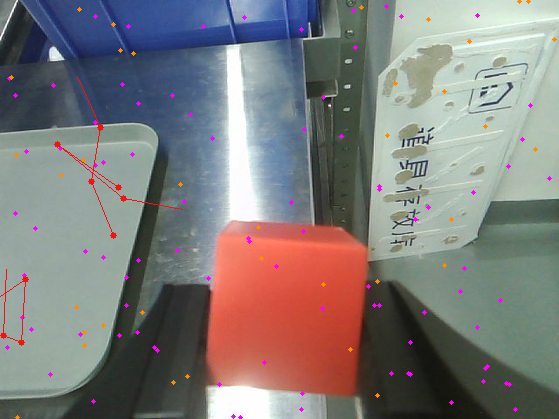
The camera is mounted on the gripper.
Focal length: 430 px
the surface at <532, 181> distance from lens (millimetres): 1031
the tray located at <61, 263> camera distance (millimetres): 333
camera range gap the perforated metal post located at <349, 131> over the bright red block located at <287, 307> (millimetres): 692
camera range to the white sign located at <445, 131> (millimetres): 854
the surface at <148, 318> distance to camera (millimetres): 97
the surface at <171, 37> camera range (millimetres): 504
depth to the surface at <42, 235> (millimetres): 352
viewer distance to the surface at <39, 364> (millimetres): 287
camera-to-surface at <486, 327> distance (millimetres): 1027
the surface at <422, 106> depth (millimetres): 805
